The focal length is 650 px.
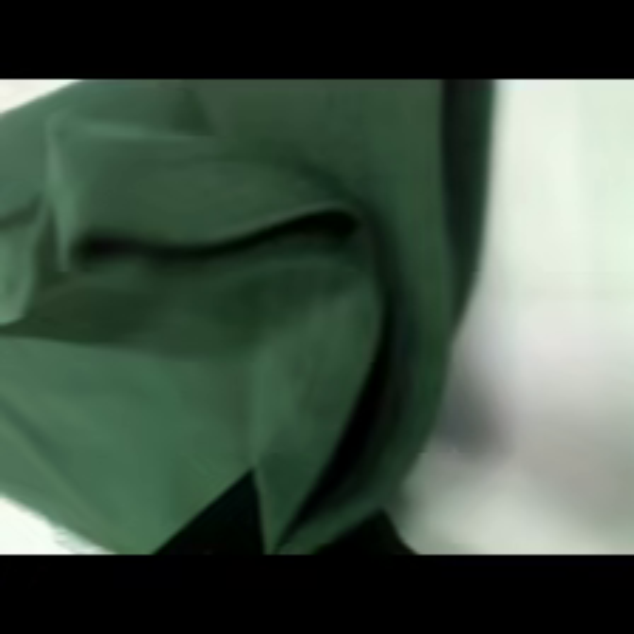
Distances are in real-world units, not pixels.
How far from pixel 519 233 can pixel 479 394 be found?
1.50 inches

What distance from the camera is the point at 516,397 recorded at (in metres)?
0.133

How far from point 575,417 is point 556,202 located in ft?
0.141

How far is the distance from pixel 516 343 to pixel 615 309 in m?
0.020

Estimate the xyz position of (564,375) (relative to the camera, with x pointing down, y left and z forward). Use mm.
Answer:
(4, -55, 124)

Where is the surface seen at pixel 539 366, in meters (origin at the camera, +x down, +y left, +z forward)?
(0.003, -0.051, 0.127)

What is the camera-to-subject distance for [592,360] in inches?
4.67

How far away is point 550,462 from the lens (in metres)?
0.135

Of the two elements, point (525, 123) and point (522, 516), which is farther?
point (522, 516)

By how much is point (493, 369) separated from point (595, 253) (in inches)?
1.31

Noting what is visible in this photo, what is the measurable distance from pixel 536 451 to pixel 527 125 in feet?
0.220

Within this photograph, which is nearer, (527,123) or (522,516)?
(527,123)

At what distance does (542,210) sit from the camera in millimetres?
112

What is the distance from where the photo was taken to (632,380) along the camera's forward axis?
11.6 centimetres

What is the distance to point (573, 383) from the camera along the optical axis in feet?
0.405

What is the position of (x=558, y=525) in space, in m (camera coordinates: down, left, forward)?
(0.037, -0.061, 0.141)

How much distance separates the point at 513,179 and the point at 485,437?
0.190ft

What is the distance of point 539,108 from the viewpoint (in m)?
0.105

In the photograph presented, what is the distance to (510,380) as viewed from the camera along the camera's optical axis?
132 millimetres

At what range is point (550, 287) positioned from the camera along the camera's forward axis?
117mm
